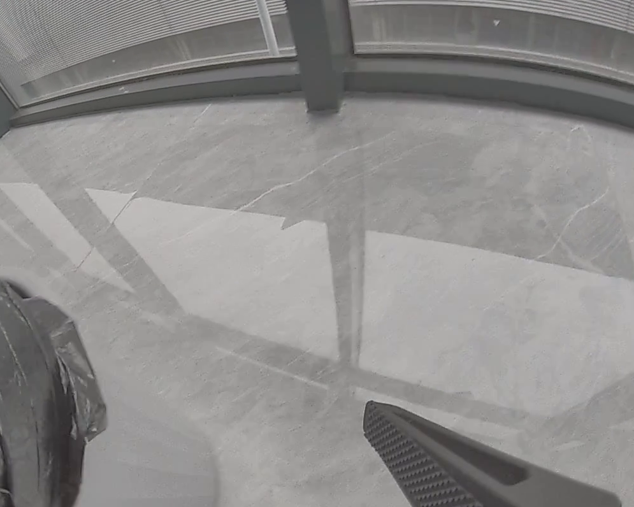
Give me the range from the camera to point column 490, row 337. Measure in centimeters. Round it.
34 cm.
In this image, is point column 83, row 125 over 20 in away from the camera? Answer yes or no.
Yes.
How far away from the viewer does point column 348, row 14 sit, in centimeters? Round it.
57 cm.
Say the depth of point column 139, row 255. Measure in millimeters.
454 mm.
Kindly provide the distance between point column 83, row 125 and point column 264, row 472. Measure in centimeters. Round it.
107 cm.
